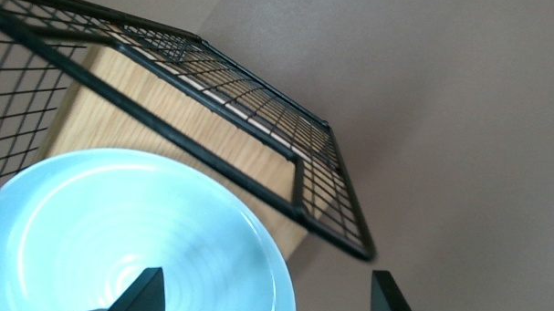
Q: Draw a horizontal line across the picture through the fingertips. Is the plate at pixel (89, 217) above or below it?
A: above
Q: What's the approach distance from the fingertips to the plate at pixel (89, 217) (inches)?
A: approximately 1.2 inches
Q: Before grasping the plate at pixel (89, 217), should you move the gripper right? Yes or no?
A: no
